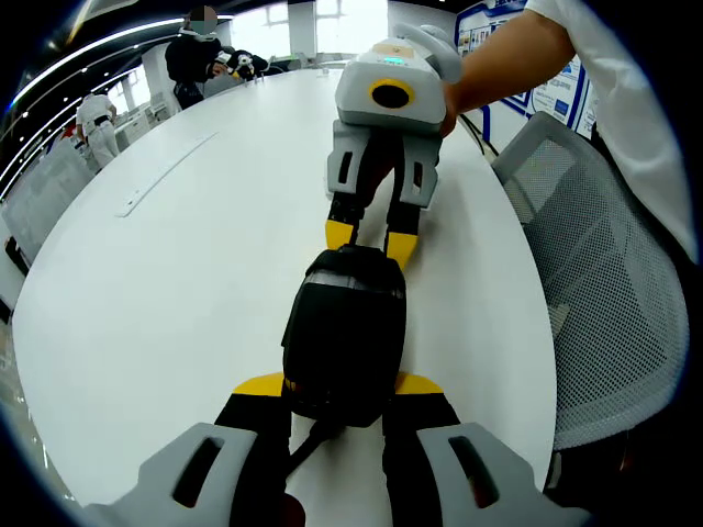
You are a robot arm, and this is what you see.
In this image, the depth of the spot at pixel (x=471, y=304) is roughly 17 cm.
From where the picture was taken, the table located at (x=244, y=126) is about 42 cm away.
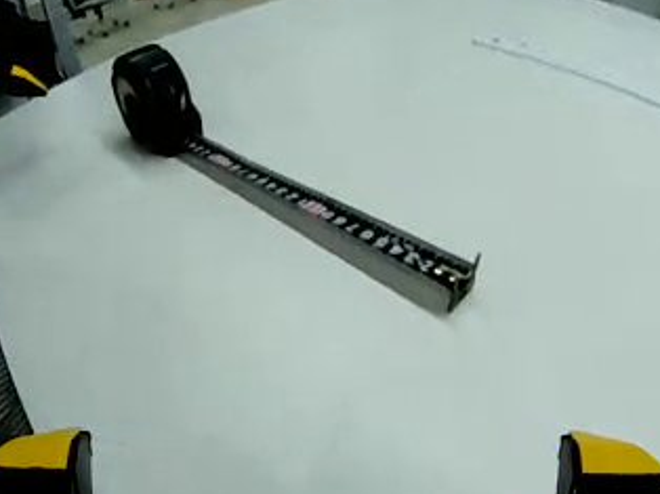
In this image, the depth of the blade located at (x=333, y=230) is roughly 24 cm.
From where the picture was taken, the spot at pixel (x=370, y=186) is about 27 cm away.
